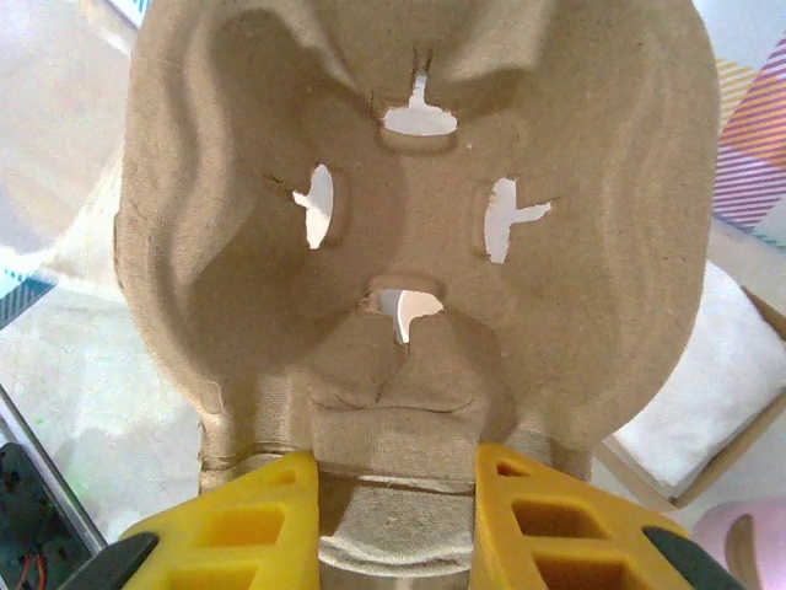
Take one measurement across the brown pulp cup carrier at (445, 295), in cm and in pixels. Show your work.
True span ≈ 10.3 cm
Opposite edges: (125, 295), (700, 295)
Apparent span = 700 - 125 = 575 px
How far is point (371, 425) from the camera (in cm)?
9.0
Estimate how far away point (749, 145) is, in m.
0.51
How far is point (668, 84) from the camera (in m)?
0.08
